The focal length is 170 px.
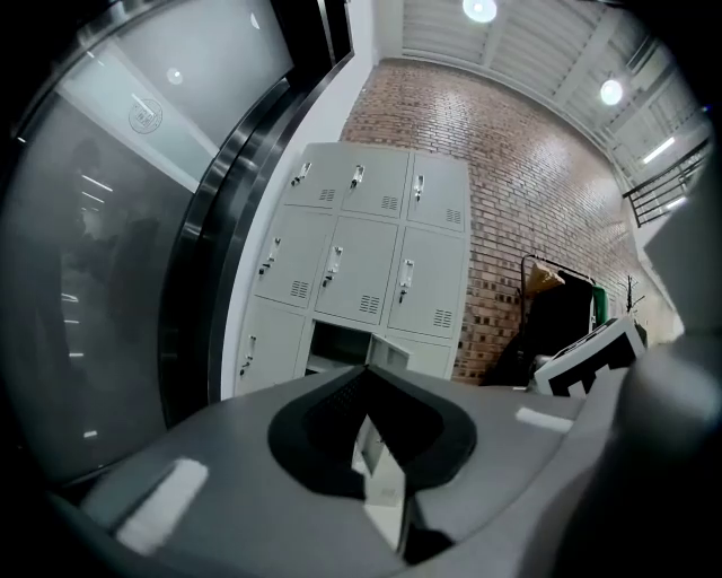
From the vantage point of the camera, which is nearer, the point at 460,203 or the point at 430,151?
the point at 460,203

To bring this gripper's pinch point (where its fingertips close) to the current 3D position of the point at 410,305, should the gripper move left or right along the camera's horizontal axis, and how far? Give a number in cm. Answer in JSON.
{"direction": "right", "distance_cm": 17.4}

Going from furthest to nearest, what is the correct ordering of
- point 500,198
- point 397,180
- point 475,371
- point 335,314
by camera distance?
point 500,198, point 475,371, point 397,180, point 335,314

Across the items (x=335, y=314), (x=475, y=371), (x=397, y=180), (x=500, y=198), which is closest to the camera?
(x=335, y=314)

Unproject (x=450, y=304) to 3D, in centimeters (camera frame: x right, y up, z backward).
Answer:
(34.5, -6.9, -61.6)

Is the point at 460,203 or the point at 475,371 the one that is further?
the point at 475,371

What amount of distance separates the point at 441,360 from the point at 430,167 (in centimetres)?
88.2

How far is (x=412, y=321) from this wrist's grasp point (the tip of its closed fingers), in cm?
54.5

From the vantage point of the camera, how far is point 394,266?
2.137ft

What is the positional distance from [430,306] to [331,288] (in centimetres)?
38.9

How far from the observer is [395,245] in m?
0.663

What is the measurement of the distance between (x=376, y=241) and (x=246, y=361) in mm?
769

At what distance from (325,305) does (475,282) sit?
97.9cm

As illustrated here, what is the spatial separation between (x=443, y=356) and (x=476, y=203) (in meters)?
1.186

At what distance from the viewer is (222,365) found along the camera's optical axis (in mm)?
557

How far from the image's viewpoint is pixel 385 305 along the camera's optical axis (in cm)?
63.3

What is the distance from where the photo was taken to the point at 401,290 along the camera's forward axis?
63.7 centimetres

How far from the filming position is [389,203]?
0.691m

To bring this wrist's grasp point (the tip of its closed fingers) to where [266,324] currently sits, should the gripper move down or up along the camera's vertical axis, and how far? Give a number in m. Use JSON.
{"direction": "down", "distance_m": 0.107}

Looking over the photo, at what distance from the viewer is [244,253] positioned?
0.615 metres

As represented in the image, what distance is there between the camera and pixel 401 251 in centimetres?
65.9

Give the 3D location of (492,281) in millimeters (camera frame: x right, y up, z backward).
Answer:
(904, 34, -1011)

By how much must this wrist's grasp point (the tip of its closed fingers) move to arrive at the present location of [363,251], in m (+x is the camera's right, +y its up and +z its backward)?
(0.000, 0.195, -0.559)

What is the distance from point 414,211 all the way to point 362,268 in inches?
13.20

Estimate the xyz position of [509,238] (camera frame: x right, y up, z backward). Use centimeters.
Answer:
(113.4, 36.8, -104.3)

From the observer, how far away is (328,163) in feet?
2.454
